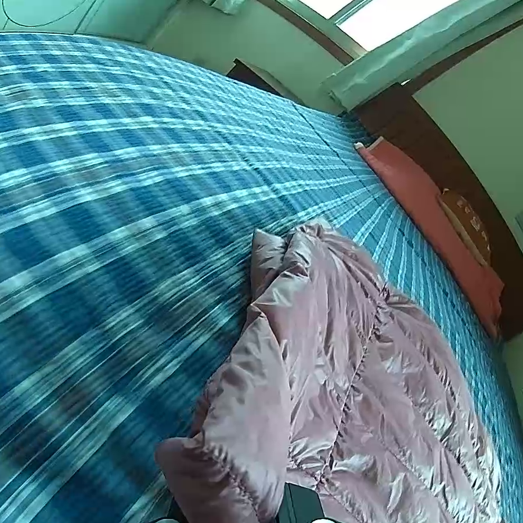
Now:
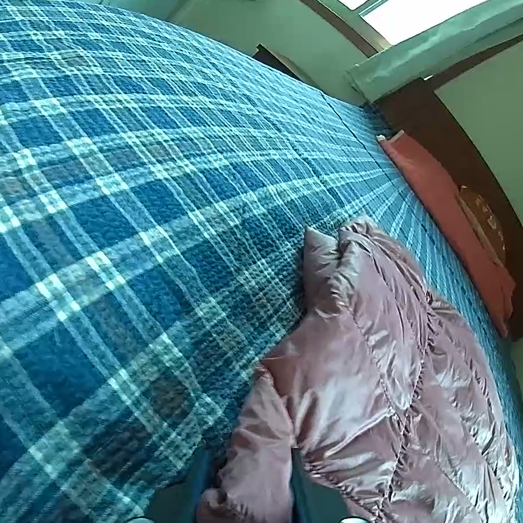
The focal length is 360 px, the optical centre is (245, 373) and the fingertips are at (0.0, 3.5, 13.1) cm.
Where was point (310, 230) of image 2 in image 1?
[258, 233]
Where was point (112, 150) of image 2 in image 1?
[39, 180]
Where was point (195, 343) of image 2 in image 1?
[103, 353]
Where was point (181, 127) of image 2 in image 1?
[115, 150]
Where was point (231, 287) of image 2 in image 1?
[148, 297]
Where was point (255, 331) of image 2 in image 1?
[170, 338]
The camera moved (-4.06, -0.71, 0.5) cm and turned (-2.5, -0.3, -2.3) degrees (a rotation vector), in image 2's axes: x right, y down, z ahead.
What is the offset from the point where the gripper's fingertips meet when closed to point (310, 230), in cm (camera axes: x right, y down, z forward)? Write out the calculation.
Match in image 1: (258, 233)
Lens distortion: too large to triangulate
Estimated depth ≈ 24.1 cm
Right of the camera ≈ 4.7 cm
Down from the camera ≈ -10.3 cm
Offset = (right, down, depth) - fingertips = (4.7, -10.3, 24.1) - (0.0, 3.5, 13.1) = (4.7, -13.8, 11.0) cm
Between the fingers? no
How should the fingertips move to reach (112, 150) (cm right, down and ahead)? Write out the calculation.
Match in image 1: (39, 180)
Lens distortion: too large to triangulate
Estimated depth ≈ 14.8 cm
Right of the camera ≈ -6.8 cm
Down from the camera ≈ -11.4 cm
Offset = (right, down, depth) - fingertips = (-6.8, -11.4, 14.8) - (0.0, 3.5, 13.1) = (-6.8, -14.9, 1.7) cm
Between the fingers? no
